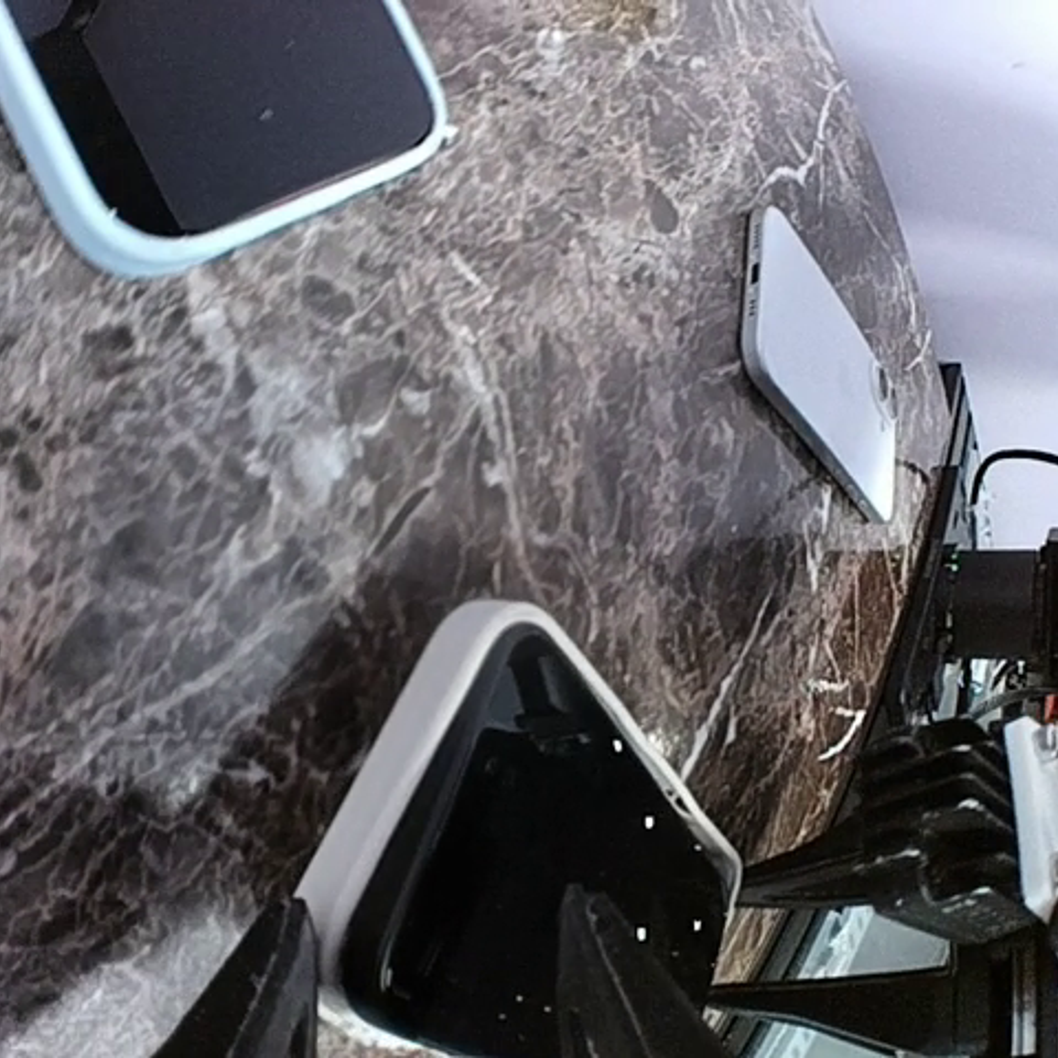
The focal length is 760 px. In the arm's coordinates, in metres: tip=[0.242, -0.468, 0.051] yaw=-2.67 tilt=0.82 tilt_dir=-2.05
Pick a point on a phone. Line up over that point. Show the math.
Phone: at (810, 362)
Spot straight below the gripper: (421, 922)
Offset right in the image ≈ 0.196 m
Offset up in the image ≈ 0.113 m
Image right, in the arm's axes = (cos(yaw), sin(yaw)) = (cos(-2.67), sin(-2.67)) = (-0.891, -0.454)
Image up, in the arm's axes = (-sin(yaw), cos(yaw)) = (0.454, -0.891)
Move = offset right × image right + offset up × image up = 0.196 × (-0.891, -0.454) + 0.113 × (0.454, -0.891) = (-0.123, -0.190) m
Target = tip + move = (0.242, -0.468) + (-0.123, -0.190) = (0.119, -0.658) m
Distance to move = √((-0.123)² + (-0.190)²) = 0.226 m
Lined up already (within 0.02 m)? 0.226 ≥ 0.02, so no
